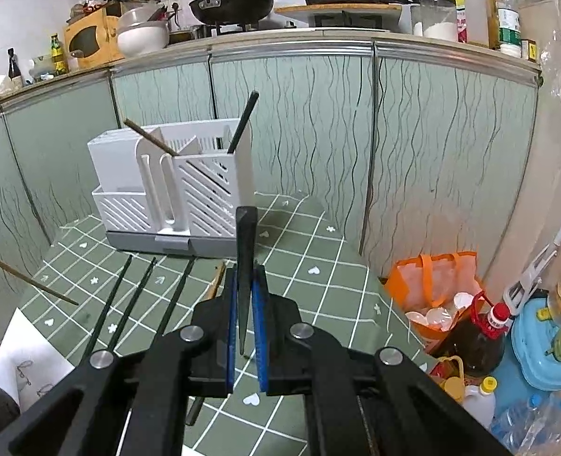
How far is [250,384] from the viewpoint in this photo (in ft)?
0.853

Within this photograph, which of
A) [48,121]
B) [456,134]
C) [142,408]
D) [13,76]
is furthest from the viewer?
[13,76]

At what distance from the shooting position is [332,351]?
69mm

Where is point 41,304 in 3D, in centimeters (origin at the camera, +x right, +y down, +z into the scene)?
(-35.3, 12.6, 31.4)

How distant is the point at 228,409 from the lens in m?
0.236

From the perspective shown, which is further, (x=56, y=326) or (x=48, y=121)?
(x=48, y=121)

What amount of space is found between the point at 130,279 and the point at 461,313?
2.092 feet

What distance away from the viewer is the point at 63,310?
1.028 ft

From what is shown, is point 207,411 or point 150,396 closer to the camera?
point 150,396

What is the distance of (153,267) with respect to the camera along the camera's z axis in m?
0.398

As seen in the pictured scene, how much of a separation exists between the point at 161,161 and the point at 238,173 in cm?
9.9

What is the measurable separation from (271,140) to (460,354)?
717 mm

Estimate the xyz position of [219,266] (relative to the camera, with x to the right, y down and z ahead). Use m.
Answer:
(-0.087, 0.056, 0.403)

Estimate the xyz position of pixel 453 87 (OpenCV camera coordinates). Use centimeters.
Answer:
(40.9, -30.5, 51.7)

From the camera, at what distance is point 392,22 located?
82.1cm

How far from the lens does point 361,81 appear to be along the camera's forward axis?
602mm

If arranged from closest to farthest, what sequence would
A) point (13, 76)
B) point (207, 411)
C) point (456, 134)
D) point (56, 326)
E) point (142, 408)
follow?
point (142, 408)
point (207, 411)
point (56, 326)
point (456, 134)
point (13, 76)

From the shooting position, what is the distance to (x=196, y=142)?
389 mm

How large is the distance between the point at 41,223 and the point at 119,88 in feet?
1.836

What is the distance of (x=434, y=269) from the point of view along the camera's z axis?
0.634 m

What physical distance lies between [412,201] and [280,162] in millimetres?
383

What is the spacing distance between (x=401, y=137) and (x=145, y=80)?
31.55 inches

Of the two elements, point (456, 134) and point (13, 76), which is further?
point (13, 76)
